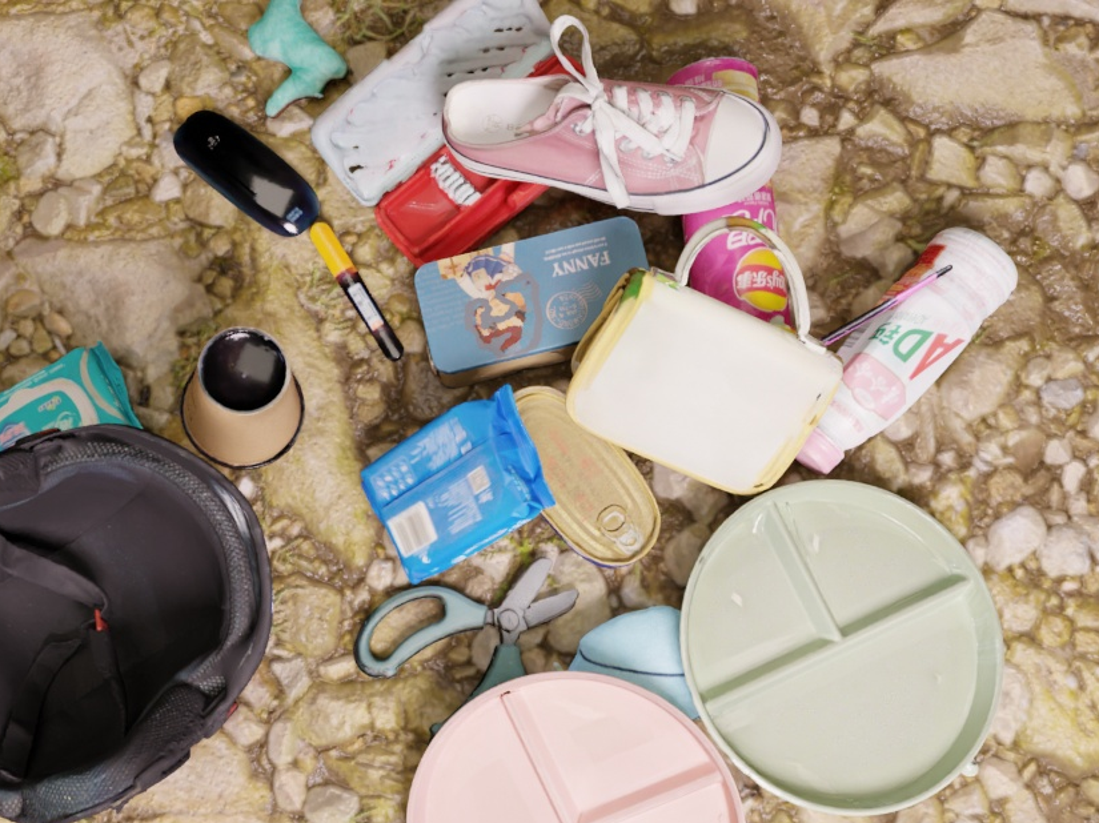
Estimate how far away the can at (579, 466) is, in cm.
88.5
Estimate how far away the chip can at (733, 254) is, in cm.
89.7
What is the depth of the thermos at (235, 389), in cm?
87.0
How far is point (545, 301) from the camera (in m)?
0.870
